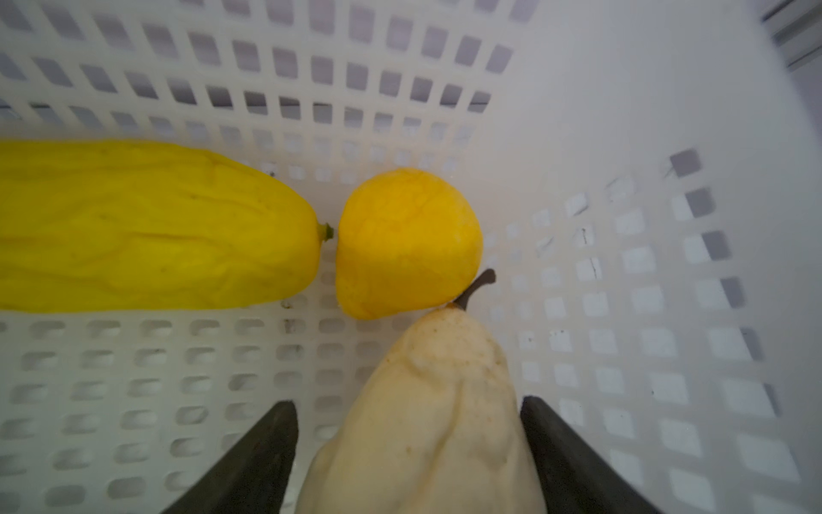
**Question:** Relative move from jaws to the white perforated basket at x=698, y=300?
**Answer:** Right 2.7 inches; up 1.8 inches; back 0.3 inches

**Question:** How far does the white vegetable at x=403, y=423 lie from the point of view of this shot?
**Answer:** 2.5 inches

